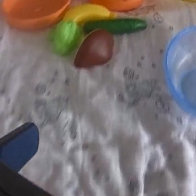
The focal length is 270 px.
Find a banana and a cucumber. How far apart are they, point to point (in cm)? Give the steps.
Banana: pixel (86, 13), depth ≈ 32.1 cm
Cucumber: pixel (115, 26), depth ≈ 32.0 cm
Difference in the image plane ≈ 3.9 cm
Depth difference = 32.1 - 32.0 = 0.1 cm
Distance = sqrt(difference in the image plane^2 + depth difference^2) = sqrt(3.9^2 + 0.1^2) = 3.9 cm
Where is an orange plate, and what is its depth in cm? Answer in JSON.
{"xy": [36, 3], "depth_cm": 34.9}
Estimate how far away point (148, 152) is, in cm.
23.7
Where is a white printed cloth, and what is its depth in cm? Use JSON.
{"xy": [106, 117], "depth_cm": 25.8}
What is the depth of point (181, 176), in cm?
22.2
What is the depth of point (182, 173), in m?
0.224
